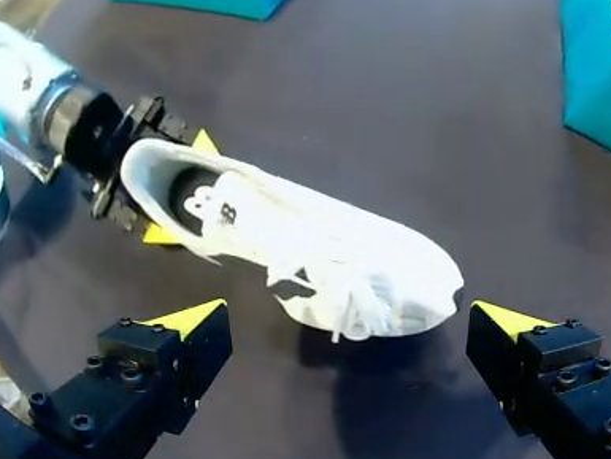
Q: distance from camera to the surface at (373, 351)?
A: About 29.4 cm
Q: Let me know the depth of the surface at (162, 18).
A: About 40.5 cm
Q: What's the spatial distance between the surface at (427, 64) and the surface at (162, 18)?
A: About 39.8 cm
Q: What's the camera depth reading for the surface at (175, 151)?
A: About 25.2 cm
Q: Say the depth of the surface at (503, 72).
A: About 32.7 cm
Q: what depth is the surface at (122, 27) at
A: About 41.5 cm
